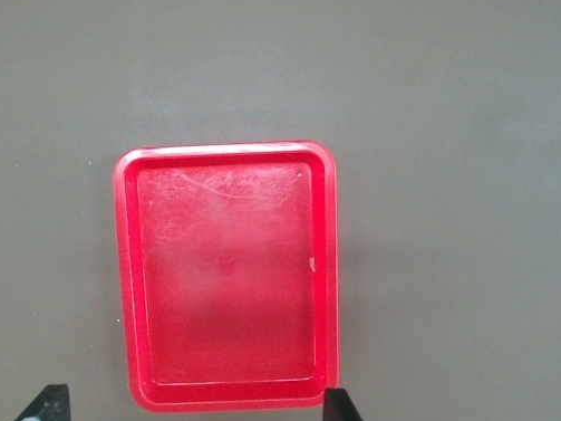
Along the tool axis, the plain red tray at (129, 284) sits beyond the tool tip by 0.38 m.
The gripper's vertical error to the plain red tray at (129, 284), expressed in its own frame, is 0.04 m down.
